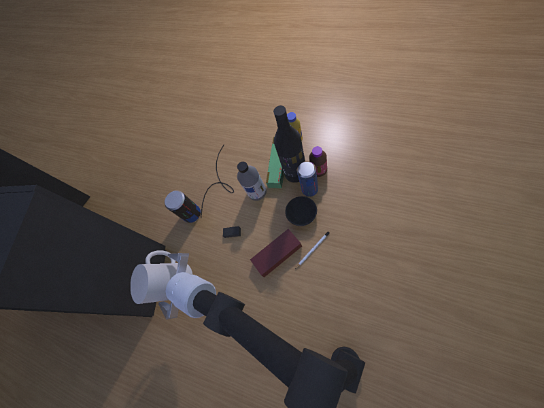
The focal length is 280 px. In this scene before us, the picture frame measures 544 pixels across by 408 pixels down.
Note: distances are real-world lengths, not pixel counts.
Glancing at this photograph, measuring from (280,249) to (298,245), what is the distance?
0.054 m

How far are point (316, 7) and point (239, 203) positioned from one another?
97.6 centimetres

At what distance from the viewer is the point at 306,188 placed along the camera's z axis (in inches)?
33.11

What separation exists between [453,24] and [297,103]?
654 mm

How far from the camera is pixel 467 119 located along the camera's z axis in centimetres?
88.9

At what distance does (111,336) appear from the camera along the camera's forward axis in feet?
2.780

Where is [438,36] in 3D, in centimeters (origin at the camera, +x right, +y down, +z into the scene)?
(61.9, -62.2, 104.3)

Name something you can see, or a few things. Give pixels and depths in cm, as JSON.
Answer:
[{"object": "bottle", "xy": [287, 145], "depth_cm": 74.6}, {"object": "mug", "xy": [152, 279], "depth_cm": 59.4}, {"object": "can", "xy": [308, 178], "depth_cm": 78.1}]

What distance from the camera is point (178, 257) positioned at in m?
0.603

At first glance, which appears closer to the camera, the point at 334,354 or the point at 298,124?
the point at 334,354

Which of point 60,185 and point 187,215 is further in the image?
point 60,185

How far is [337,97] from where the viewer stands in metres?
1.028

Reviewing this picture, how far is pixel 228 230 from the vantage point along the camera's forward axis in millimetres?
887

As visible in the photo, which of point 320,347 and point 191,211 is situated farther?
point 191,211

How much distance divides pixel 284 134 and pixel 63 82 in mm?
1357

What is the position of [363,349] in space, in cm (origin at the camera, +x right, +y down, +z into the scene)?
(22.8, 36.4, 70.2)

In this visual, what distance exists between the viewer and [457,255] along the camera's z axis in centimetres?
74.2

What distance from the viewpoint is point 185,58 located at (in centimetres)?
129.5
